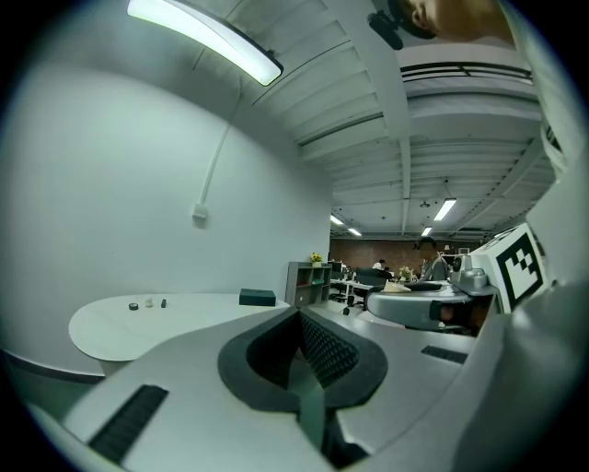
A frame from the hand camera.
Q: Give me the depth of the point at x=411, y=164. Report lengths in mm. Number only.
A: 1562
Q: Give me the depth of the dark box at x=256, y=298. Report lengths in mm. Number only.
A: 855
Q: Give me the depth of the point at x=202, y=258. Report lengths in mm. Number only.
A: 887
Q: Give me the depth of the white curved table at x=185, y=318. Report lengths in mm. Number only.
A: 520
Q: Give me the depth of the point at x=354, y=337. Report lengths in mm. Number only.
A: 62
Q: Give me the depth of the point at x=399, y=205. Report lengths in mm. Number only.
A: 2844
